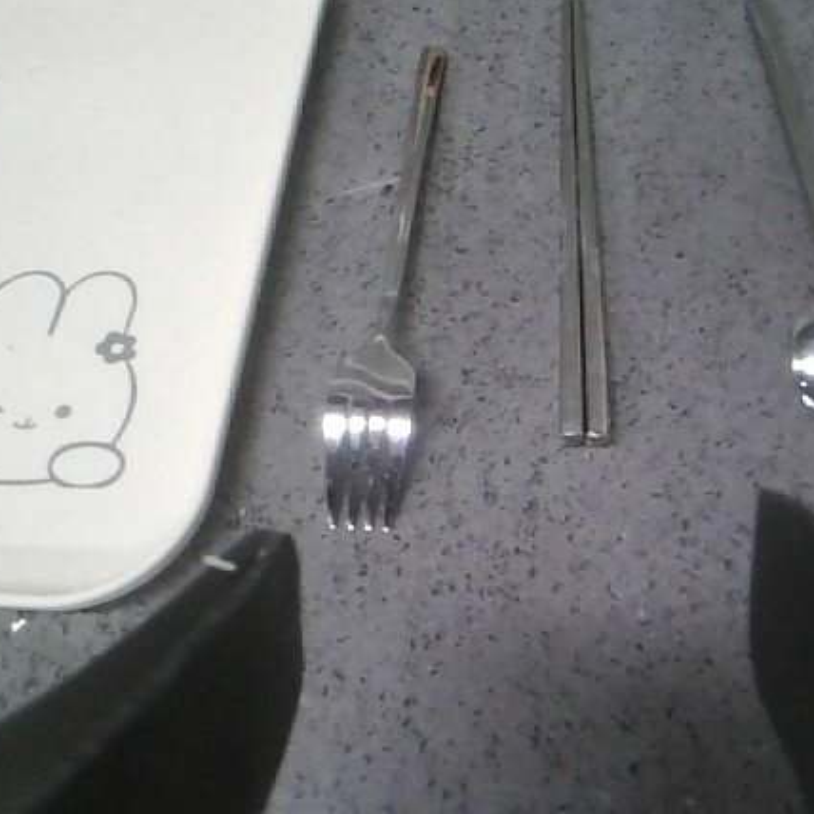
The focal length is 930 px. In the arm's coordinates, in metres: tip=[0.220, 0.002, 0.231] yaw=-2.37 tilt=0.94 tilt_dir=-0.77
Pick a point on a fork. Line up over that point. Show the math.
Fork: pixel (369, 404)
Spot straight below the gripper: (556, 762)
Offset right in the image: about -0.050 m
Offset up in the image: about 0.093 m
Image right, in the arm's axes = (cos(yaw), sin(yaw)) = (cos(-2.37), sin(-2.37)) = (-0.717, -0.697)
Image up, in the arm's axes = (-sin(yaw), cos(yaw)) = (0.697, -0.717)
Move = offset right * image right + offset up * image up = -0.050 * (-0.717, -0.697) + 0.093 * (0.697, -0.717) = (0.101, -0.032) m
Goal = tip + move = (0.220, 0.002) + (0.101, -0.032) = (0.321, -0.030) m
Distance to move = sqrt(0.101^2 + (-0.032)^2) = 0.106 m
Already lined up (within 0.02 m)? 0.106 >= 0.02, so no
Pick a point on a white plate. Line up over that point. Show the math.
White plate: pixel (111, 67)
Spot straight below the gripper: (556, 762)
Offset right in the image: about -0.154 m
Offset up in the image: about 0.232 m
Image right, in the arm's axes = (cos(yaw), sin(yaw)) = (cos(-2.37), sin(-2.37)) = (-0.717, -0.697)
Image up, in the arm's axes = (-sin(yaw), cos(yaw)) = (0.697, -0.717)
Move = offset right * image right + offset up * image up = -0.154 * (-0.717, -0.697) + 0.232 * (0.697, -0.717) = (0.272, -0.059) m
Goal = tip + move = (0.220, 0.002) + (0.272, -0.059) = (0.492, -0.057) m
Distance to move = sqrt(0.272^2 + (-0.059)^2) = 0.278 m
Already lined up (within 0.02 m)? 0.278 >= 0.02, so no
